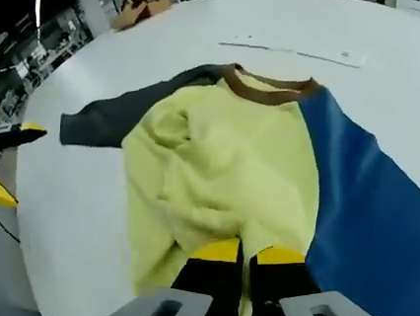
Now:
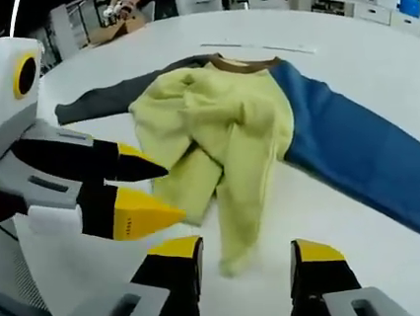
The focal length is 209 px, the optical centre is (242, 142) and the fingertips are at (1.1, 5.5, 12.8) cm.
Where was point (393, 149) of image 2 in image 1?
out of view
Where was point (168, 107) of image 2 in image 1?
[161, 159]
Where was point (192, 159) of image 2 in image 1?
[179, 260]
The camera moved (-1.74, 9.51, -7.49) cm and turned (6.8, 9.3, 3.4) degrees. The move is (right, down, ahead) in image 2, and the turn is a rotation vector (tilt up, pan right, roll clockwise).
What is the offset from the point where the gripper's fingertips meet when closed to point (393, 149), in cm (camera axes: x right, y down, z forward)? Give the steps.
Match in image 1: out of view, so can't triangulate
Estimated depth: about 18.4 cm
Right of the camera: about 16.4 cm
Down from the camera: about 0.8 cm
From the fingertips = (right, down, depth) - fingertips = (16.4, 0.8, 18.4) - (1.1, 5.5, 12.8) = (15.3, -4.7, 5.6) cm
If I closed now, would that point be between the fingertips? no
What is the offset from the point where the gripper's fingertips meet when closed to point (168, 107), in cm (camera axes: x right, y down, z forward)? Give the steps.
Match in image 1: (161, 159)
Lens distortion: small
With the camera's turn undone = (161, 159) rotated by (-6.8, -9.3, -3.4) degrees = (119, 193)
Disparity in y = 193 - 107 = 86 px
Pixels from centre = 193 - 142 = 51 px
Depth = (focal length * move down - pixels from centre * move ahead) / disparity = (209 * 9.51 - 51 * (-7.49)) / 86 = (1987.59 - (-381.99)) / 86 = 2369.58 / 86 = 27.6 cm
Right of the camera: about -10.4 cm
Down from the camera: about -4.9 cm
From the fingertips = (right, down, depth) - fingertips = (-10.4, -4.9, 27.6) - (1.1, 5.5, 12.8) = (-11.5, -10.4, 14.8) cm
If I closed now, would that point be between the fingertips? no
